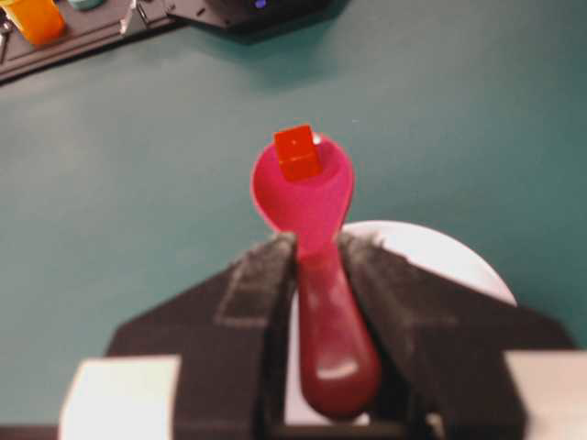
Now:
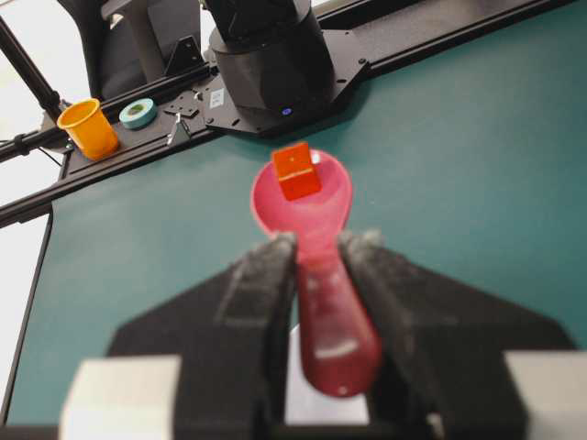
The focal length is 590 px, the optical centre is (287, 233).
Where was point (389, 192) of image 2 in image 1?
[372, 109]
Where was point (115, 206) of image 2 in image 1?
[60, 103]
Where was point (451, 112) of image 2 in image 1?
[448, 19]
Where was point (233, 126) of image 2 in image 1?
[198, 16]
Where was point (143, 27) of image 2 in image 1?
out of view
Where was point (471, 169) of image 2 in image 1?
[467, 89]
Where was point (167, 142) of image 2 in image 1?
[120, 30]
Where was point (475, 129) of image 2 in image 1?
[474, 42]
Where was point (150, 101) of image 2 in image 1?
out of view
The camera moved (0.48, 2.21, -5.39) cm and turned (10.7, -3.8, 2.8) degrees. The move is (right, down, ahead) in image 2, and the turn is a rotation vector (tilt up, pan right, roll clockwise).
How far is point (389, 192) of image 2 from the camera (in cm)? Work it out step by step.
In image 1: (372, 109)
Lens distortion: small
Without the rotation = (372, 109) rotated by (-10.7, 3.8, -2.8) degrees = (407, 215)
Disparity in y = 215 - 192 = 23 px
Pixels from centre = 215 - 233 = -18 px
Depth = (focal length * move down - pixels from centre * move ahead) / disparity = (590 * 2.21 - (-18) * (-5.39)) / 23 = (1303.9 - 97.02) / 23 = 1206.88 / 23 = 52.5 cm
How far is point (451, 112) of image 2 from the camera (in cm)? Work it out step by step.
In image 1: (448, 19)
Lens distortion: small
Without the rotation = (448, 19) rotated by (-10.7, 3.8, -2.8) degrees = (474, 126)
Disparity in x = 474 - 451 = 23 px
Pixels from centre = 474 - 287 = 187 px
Depth = (focal length * move right - pixels from centre * move ahead) / disparity = (590 * 0.48 - 187 * (-5.39)) / 23 = (283.2 - (-1007.93)) / 23 = 1291.13 / 23 = 56.1 cm
